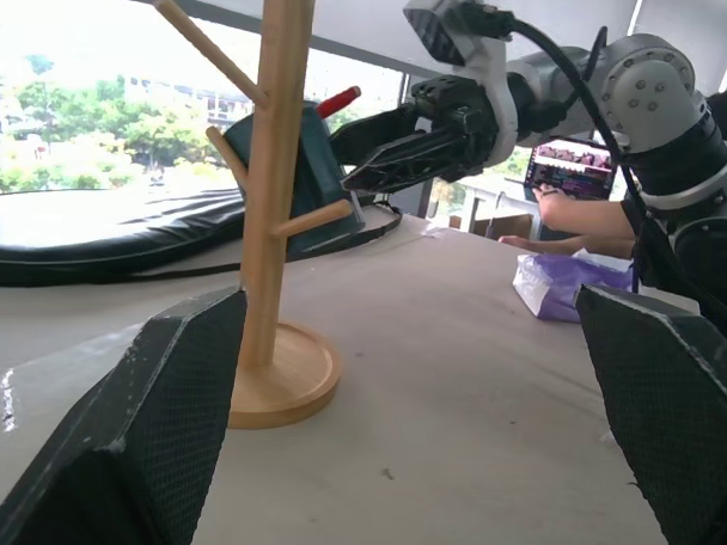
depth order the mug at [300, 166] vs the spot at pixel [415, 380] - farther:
The spot at pixel [415, 380]
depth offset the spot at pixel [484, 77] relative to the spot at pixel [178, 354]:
21 cm
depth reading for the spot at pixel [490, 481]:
26 cm
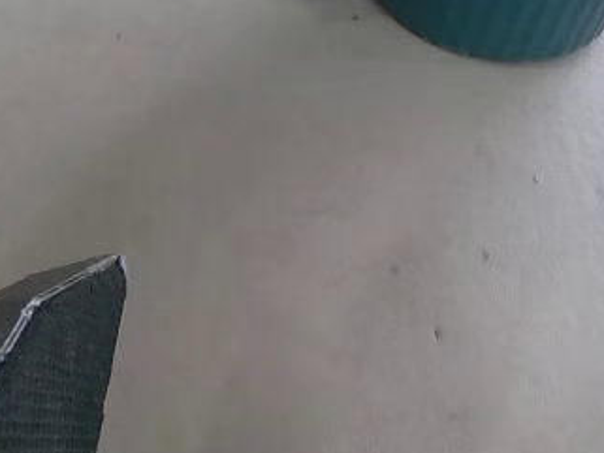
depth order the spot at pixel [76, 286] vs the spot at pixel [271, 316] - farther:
The spot at pixel [271, 316]
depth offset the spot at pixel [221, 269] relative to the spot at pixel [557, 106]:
-3 cm
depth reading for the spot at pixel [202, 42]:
18 cm
